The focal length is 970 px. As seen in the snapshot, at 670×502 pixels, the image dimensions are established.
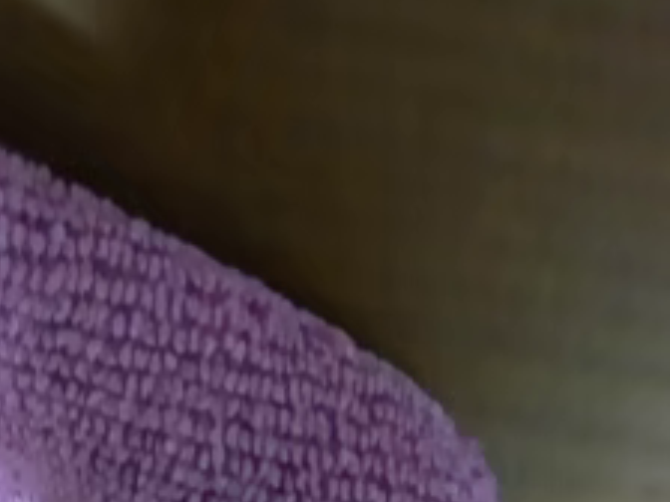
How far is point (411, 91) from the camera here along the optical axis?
78mm

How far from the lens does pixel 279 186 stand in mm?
79

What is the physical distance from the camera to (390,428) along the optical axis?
0.287 ft

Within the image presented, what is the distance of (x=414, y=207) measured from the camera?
0.269 ft

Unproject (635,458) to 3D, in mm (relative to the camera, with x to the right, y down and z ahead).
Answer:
(26, 19, 95)

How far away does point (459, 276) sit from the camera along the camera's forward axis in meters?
0.085

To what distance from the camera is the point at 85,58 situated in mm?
72

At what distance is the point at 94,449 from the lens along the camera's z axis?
0.081m

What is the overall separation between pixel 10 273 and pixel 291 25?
2.9cm

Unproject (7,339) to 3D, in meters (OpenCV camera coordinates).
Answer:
(-0.026, 0.007, 0.075)

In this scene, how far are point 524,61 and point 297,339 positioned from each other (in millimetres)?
27

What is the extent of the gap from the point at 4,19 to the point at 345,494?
0.050 metres

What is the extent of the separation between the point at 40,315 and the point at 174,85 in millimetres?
21

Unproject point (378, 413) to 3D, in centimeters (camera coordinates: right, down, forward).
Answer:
(0.3, 1.4, 8.6)

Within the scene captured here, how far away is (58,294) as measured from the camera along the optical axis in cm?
7.5

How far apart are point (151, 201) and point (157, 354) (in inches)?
0.49

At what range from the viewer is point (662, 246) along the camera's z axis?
8.7cm
